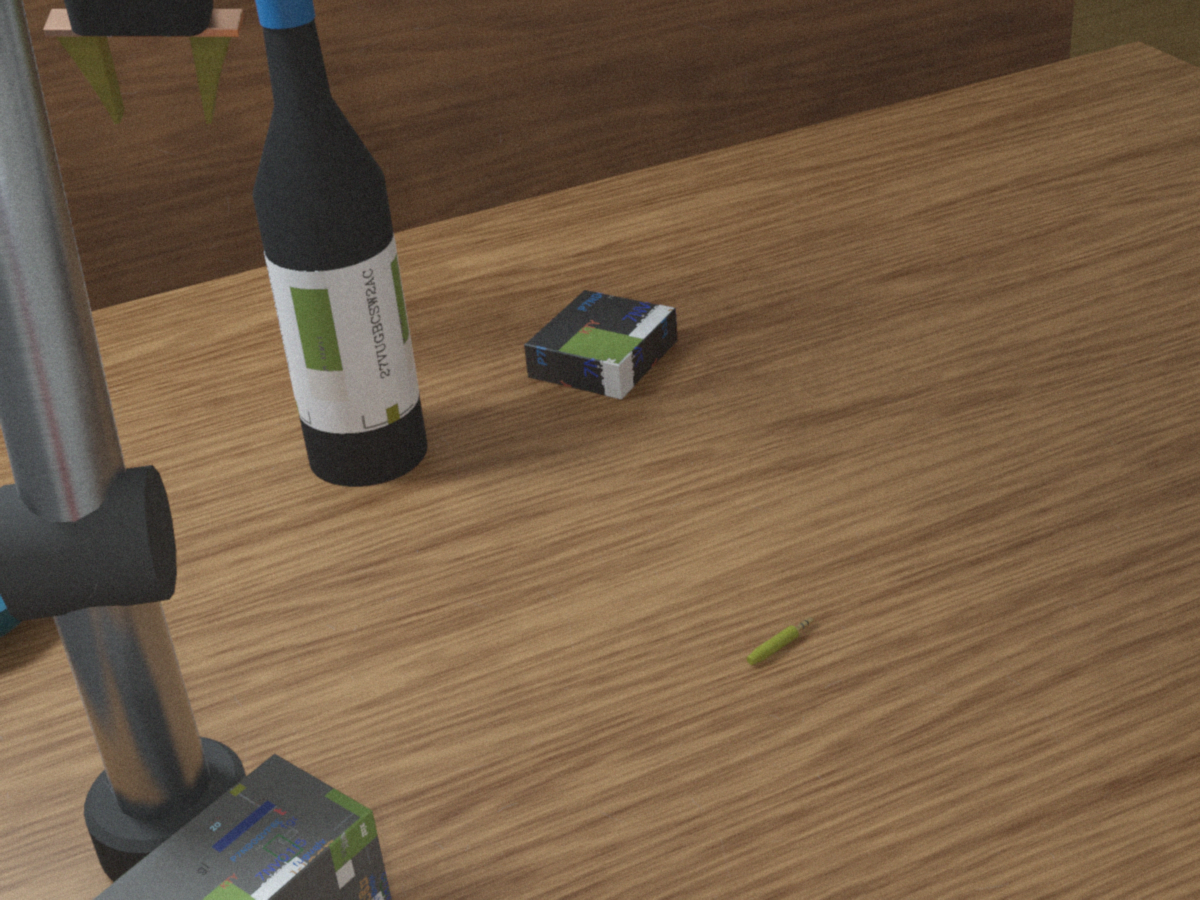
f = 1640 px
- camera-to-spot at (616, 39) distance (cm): 142.9
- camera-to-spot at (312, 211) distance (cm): 91.2
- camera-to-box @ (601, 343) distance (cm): 108.5
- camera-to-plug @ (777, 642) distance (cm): 85.6
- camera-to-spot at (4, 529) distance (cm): 65.5
